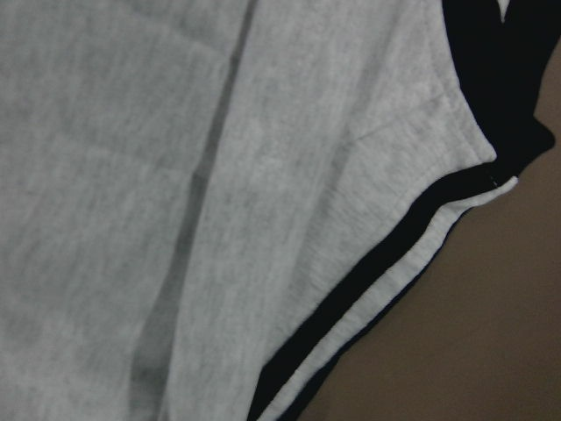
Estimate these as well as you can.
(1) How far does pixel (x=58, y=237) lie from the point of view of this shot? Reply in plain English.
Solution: From the viewpoint of this photo, pixel (x=58, y=237) is 125 mm away.
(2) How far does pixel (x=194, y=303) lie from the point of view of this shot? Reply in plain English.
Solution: From the viewpoint of this photo, pixel (x=194, y=303) is 139 mm away.
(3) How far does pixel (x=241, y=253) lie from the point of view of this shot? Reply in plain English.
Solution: From the viewpoint of this photo, pixel (x=241, y=253) is 139 mm away.
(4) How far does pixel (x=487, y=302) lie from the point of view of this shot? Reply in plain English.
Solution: From the viewpoint of this photo, pixel (x=487, y=302) is 192 mm away.
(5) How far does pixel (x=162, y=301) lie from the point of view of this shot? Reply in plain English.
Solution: From the viewpoint of this photo, pixel (x=162, y=301) is 138 mm away.
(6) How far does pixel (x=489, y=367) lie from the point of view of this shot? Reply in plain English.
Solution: From the viewpoint of this photo, pixel (x=489, y=367) is 205 mm away.
